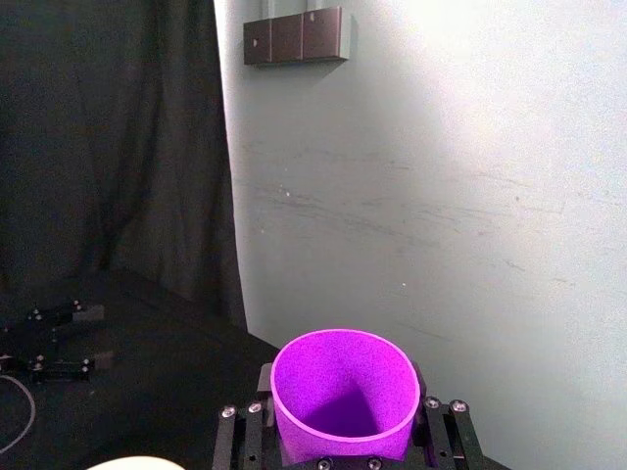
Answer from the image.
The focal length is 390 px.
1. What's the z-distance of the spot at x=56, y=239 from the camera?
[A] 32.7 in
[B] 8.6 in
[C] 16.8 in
A
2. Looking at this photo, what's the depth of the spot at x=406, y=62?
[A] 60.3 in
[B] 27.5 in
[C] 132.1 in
B
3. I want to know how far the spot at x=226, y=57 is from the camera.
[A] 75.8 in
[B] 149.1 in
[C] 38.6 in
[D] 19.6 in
C
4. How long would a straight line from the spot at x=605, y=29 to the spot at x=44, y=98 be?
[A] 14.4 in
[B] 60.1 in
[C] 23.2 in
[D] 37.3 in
D
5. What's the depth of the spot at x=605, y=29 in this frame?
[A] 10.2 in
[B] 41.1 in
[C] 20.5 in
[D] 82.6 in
C
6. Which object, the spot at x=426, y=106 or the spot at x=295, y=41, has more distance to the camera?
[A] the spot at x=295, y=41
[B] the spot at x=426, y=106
A
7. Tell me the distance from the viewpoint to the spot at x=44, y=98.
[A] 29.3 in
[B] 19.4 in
A
